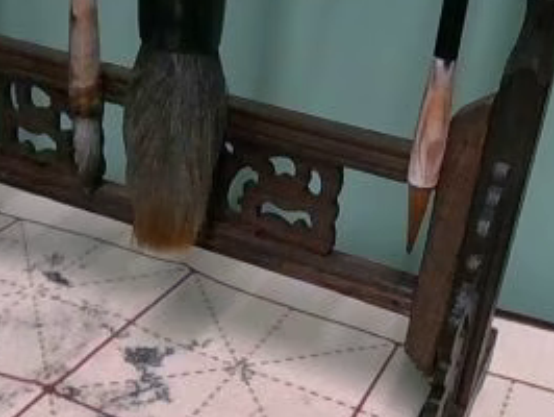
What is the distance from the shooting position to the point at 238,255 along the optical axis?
0.957 feet

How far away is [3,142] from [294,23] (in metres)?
0.14

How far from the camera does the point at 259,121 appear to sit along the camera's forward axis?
0.27m

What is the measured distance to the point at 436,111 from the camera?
9.10 inches

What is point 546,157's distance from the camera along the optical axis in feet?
1.13

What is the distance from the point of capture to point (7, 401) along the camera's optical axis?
0.955ft

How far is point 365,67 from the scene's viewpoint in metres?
0.37

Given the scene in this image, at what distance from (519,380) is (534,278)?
62 mm

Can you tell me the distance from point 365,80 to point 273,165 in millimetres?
110

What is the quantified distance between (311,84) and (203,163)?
134 mm

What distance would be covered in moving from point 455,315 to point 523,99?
0.07 meters

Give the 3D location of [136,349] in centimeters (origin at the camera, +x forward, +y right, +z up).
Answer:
(32.1, -5.4, -5.5)

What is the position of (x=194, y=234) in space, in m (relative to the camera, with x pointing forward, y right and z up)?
(0.279, -0.027, -0.009)

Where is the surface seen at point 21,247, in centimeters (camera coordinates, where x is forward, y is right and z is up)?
(38.7, -11.7, -1.9)

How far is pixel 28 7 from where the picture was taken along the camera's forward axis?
1.434 feet

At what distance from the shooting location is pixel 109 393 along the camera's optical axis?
0.30m

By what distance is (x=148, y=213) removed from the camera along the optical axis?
0.27 m

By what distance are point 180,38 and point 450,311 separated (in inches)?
4.47
